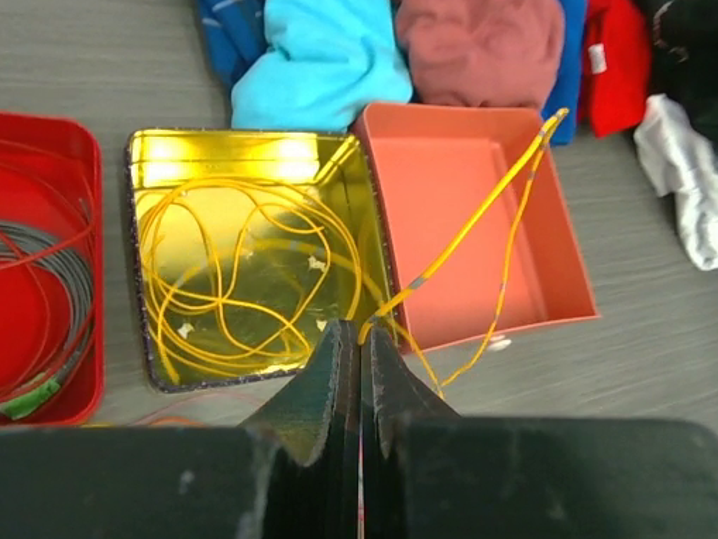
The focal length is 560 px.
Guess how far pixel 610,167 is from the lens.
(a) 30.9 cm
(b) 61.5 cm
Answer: b
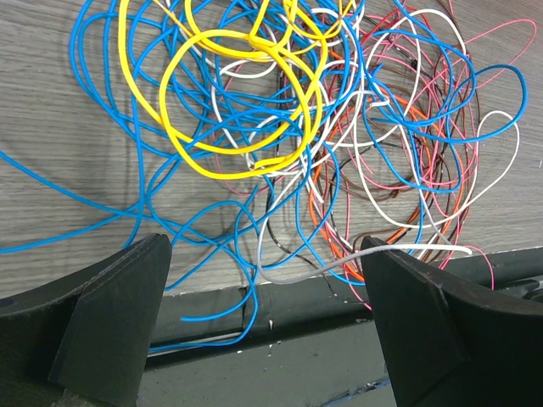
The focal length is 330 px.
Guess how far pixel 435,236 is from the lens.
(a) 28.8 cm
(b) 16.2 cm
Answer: a
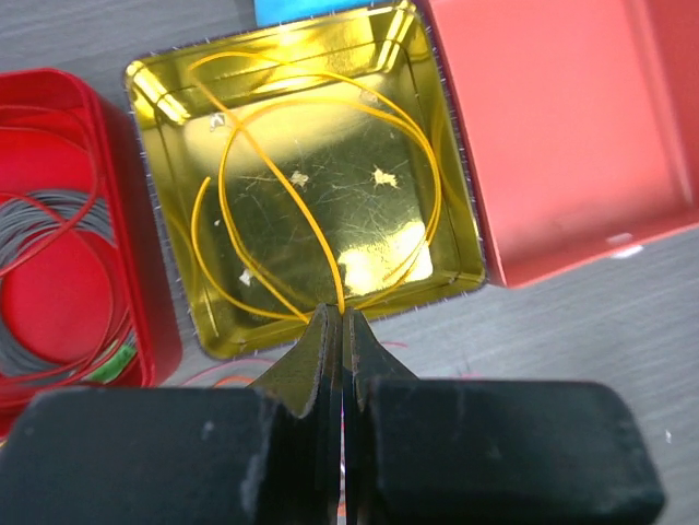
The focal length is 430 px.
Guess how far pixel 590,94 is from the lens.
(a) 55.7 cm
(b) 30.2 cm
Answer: b
